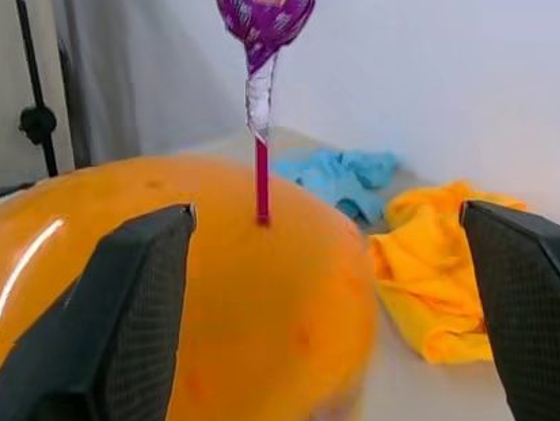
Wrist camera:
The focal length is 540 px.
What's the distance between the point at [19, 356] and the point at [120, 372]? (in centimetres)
1.1
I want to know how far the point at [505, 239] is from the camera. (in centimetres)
8.3
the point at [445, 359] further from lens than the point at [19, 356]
Yes.
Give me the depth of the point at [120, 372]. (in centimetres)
6.4
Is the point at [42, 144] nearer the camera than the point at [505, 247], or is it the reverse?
point at [505, 247]
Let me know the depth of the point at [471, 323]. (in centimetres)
40.8
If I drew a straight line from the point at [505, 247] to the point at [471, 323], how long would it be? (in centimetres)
35.2
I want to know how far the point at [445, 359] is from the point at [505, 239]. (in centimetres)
35.1
